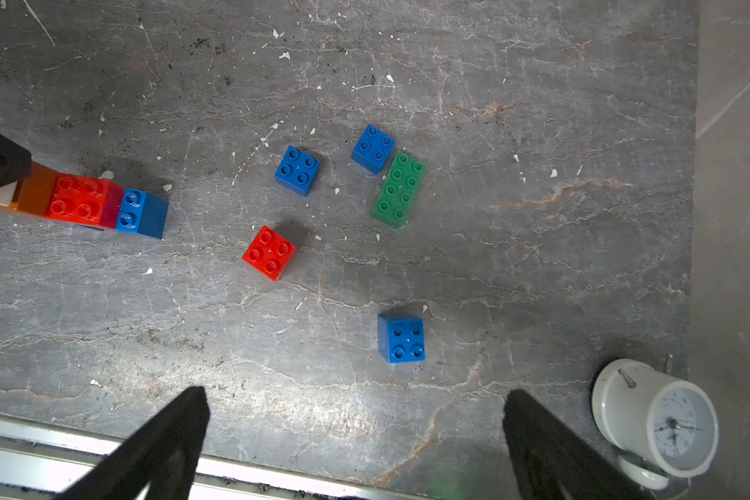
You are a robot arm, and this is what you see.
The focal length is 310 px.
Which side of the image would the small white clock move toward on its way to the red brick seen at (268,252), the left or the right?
left
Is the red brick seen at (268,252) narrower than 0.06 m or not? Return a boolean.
True
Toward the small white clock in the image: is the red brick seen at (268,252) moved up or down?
down
